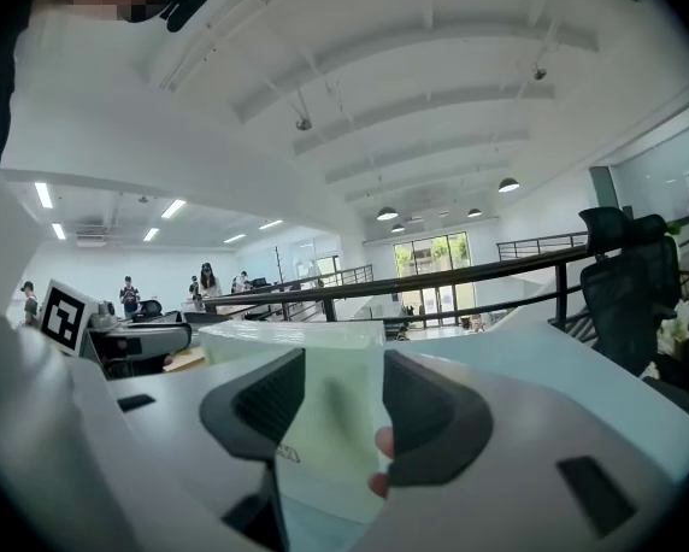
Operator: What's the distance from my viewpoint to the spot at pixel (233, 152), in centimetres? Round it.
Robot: about 213 cm
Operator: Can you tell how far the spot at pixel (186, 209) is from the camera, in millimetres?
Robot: about 3972 mm
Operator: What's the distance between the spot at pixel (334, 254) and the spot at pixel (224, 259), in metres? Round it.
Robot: about 4.35 m
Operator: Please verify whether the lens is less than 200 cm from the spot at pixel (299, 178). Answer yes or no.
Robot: no
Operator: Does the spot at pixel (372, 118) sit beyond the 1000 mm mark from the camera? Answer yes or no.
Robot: yes
